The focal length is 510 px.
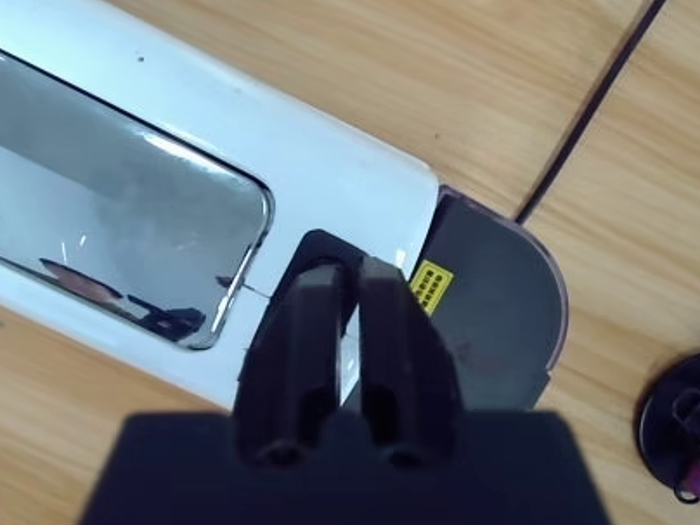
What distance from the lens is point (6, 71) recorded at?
13.0 centimetres

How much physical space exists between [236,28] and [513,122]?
188mm

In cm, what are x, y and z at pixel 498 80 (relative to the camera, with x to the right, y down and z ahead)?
(9.5, -11.7, 33.9)

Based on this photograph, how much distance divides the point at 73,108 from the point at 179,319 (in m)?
0.059

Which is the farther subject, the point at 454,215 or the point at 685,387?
the point at 685,387

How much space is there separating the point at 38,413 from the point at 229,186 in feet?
1.088

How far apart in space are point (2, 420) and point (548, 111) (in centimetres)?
43.9

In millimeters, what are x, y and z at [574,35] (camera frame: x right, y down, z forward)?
(143, -144, 336)

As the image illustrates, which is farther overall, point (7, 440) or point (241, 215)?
point (7, 440)

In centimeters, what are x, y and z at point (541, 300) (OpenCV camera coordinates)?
(7.0, 1.4, 18.7)

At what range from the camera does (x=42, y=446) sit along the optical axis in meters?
0.371

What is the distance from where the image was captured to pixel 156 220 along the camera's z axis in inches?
5.20

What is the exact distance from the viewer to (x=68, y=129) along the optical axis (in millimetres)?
131

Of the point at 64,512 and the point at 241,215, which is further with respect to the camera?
the point at 64,512

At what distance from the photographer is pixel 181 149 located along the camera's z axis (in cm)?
13.3

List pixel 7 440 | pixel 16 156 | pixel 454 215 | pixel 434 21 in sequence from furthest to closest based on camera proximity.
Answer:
pixel 7 440
pixel 434 21
pixel 454 215
pixel 16 156

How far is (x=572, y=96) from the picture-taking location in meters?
0.340

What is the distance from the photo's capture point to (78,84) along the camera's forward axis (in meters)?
0.133

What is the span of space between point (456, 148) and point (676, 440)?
0.260m

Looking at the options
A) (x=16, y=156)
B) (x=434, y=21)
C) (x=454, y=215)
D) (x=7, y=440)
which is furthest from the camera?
(x=7, y=440)

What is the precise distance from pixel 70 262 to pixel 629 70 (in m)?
0.347

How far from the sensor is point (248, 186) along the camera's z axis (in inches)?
5.26

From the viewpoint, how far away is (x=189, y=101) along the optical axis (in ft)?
0.454
